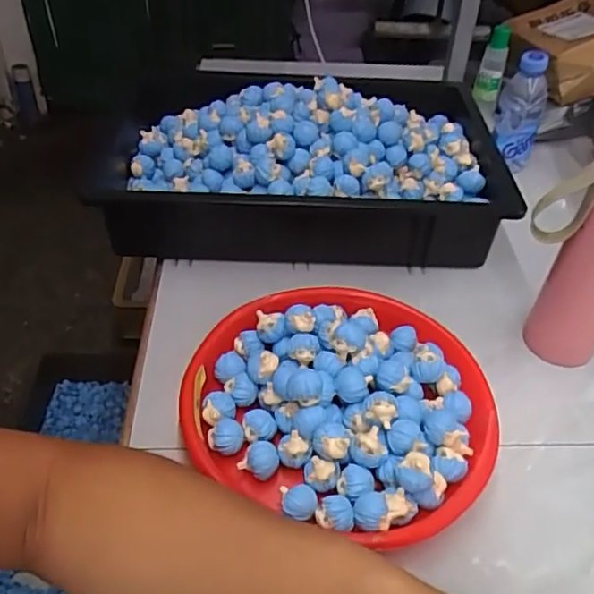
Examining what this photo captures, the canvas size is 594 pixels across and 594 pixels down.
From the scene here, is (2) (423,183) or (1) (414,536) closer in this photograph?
(1) (414,536)

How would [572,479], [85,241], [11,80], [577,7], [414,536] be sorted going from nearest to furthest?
[414,536]
[572,479]
[577,7]
[85,241]
[11,80]

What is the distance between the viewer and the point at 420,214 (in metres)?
0.595

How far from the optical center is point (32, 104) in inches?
86.24

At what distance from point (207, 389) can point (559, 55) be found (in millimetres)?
690

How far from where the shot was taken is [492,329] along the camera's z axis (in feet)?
2.006

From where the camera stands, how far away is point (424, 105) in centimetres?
80.0

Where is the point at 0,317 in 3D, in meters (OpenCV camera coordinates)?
(-0.767, 0.052, 1.536)

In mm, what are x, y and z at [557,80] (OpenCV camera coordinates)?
(369, -306, 841)

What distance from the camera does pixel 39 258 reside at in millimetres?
1828

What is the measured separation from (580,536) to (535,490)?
43mm

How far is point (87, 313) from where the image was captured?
1558 mm

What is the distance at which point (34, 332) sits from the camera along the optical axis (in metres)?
1.539

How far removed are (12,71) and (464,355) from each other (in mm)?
2067

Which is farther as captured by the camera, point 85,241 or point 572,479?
point 85,241

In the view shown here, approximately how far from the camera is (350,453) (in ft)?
1.473

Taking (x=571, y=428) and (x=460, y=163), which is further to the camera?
(x=460, y=163)

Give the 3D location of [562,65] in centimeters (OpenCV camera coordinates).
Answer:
(37.2, -32.5, 83.4)

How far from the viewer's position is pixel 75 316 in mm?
1555

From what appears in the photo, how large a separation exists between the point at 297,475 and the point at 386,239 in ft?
0.900

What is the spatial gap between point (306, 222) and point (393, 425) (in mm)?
238

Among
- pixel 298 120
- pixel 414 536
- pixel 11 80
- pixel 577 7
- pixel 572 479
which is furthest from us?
pixel 11 80

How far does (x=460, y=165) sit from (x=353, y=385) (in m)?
0.334
